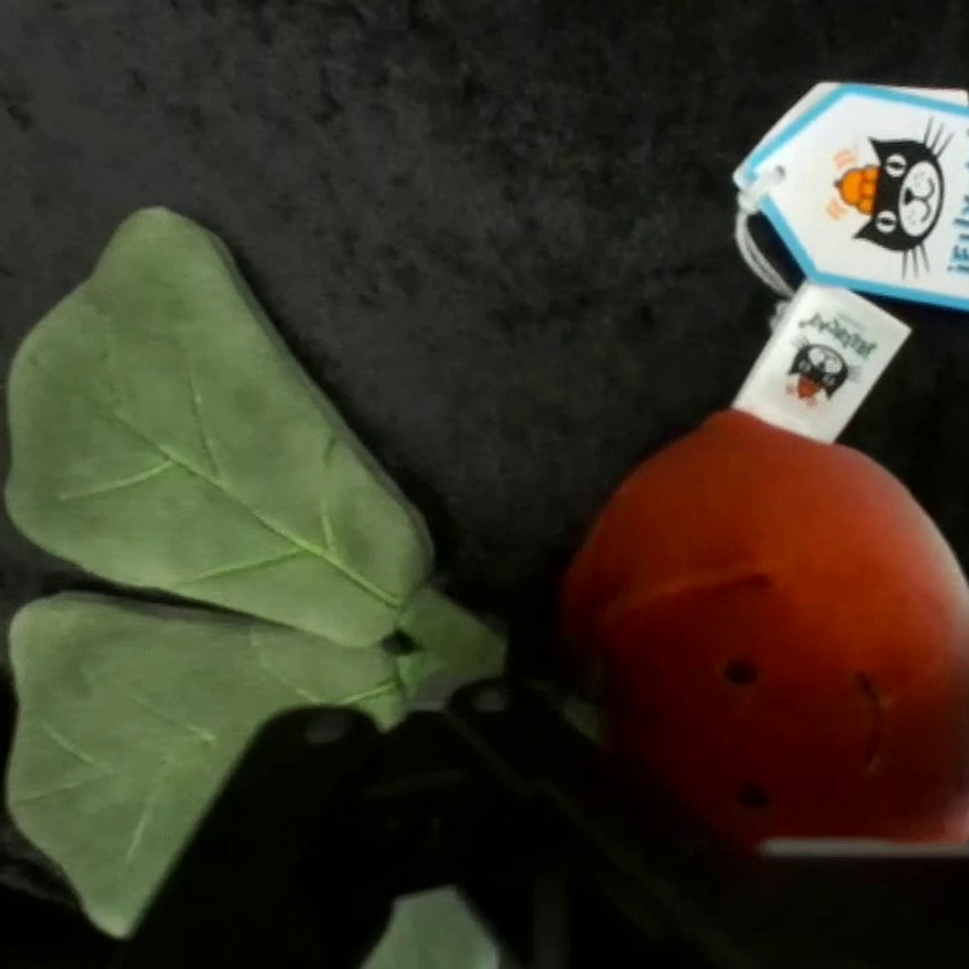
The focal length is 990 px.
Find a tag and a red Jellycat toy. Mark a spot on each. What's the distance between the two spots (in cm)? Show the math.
Tag: at (836, 338), depth ≈ 17.5 cm
Red Jellycat toy: at (770, 617), depth ≈ 13.3 cm
Difference in the image plane ≈ 4.8 cm
Depth difference = 17.5 - 13.3 = 4.2 cm
Total distance = √(difference in the image plane² + depth difference²) = √(4.8² + 4.2²) = 6.4 cm
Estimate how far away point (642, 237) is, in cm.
17.2
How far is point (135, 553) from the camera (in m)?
0.17
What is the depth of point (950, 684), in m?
0.13
